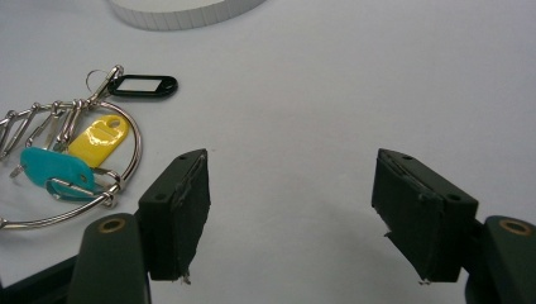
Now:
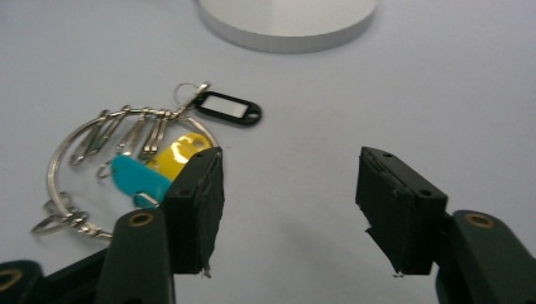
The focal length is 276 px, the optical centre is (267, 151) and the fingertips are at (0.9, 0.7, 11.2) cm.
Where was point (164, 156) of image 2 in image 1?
[79, 141]
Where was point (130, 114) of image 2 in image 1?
[40, 111]
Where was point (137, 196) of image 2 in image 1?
[50, 182]
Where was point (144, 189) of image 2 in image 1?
[58, 174]
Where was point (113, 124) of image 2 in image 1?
[22, 124]
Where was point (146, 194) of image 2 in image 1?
[59, 179]
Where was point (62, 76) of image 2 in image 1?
out of view
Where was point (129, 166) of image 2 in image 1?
[40, 156]
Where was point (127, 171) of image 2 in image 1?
[37, 161]
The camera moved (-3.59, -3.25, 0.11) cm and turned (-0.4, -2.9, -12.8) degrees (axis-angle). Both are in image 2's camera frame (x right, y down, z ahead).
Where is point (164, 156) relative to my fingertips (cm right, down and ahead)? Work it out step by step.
Match in image 1: (79, 141)
Lens distortion: small
With the camera's turn undone = (79, 141) rotated by (0.4, 2.9, 12.8) degrees = (105, 101)
Disparity in x = 105 - 164 = -59 px
Pixels from centre = 105 - 267 = -162 px
Depth = (focal length · move right - pixels from centre · move ahead) / disparity = (276 · (-3.59) - (-162) · 0.11) / (-59) = (-990.84 - (-17.82)) / (-59) = -973.02 / (-59) = 16.5 cm
Right of the camera = (x - centre x) · depth / focal length = (164 - 267) · 16.5 / 276 = -6.2 cm
Down from the camera = (y - centre y) · depth / focal length = (156 - 151) · 16.5 / 276 = 0.3 cm
Offset = (right, down, depth) - fingertips = (-6.2, 0.3, 16.5) - (0.9, 0.7, 11.2) = (-7.1, -0.4, 5.3) cm
Between the fingers? no
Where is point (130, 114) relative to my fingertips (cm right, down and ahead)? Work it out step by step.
Match in image 1: (40, 111)
Lens distortion: small
With the camera's turn undone = (40, 111) rotated by (0.4, 2.9, 12.8) degrees = (76, 65)
Disparity in x = 76 - 130 = -54 px
Pixels from centre = 76 - 267 = -191 px
Depth = (focal length · move right - pixels from centre · move ahead) / disparity = (276 · (-3.59) - (-191) · 0.11) / (-54) = (-990.84 - (-21.01)) / (-54) = -969.83 / (-54) = 18.0 cm
Right of the camera = (x - centre x) · depth / focal length = (130 - 267) · 18.0 / 276 = -8.9 cm
Down from the camera = (y - centre y) · depth / focal length = (114 - 151) · 18.0 / 276 = -2.4 cm
Offset = (right, down, depth) - fingertips = (-8.9, -2.4, 18.0) - (0.9, 0.7, 11.2) = (-9.8, -3.1, 6.8) cm
Between the fingers? no
